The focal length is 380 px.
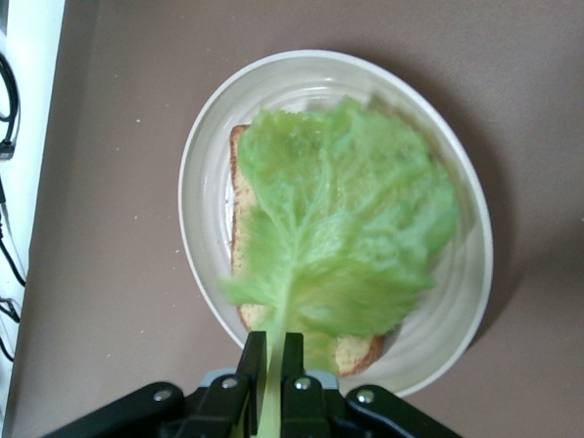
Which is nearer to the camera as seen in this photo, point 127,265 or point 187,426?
point 187,426

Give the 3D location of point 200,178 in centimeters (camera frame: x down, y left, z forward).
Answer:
(-2.7, 6.2, 25.8)

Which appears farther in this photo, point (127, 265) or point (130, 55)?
point (127, 265)

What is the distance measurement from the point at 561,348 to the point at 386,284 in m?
0.09

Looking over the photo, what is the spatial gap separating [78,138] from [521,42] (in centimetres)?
37.9

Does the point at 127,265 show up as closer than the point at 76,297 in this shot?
Yes

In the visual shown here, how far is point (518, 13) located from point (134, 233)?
13.08 inches

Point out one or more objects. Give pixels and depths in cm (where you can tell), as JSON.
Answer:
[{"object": "bread", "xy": [240, 179]}, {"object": "lettuce leaf", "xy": [348, 217], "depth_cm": 16.9}]

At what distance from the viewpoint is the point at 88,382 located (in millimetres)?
512

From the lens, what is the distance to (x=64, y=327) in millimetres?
516

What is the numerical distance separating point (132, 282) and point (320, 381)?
311 mm

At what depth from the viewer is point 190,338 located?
1.139ft

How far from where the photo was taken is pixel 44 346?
0.58 metres

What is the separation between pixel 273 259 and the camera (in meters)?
0.18

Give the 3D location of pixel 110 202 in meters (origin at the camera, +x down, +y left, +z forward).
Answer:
(-0.016, 0.176, 0.371)

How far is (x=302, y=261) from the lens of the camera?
0.17m

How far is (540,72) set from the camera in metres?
0.15

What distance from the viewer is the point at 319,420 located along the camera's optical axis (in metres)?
0.09
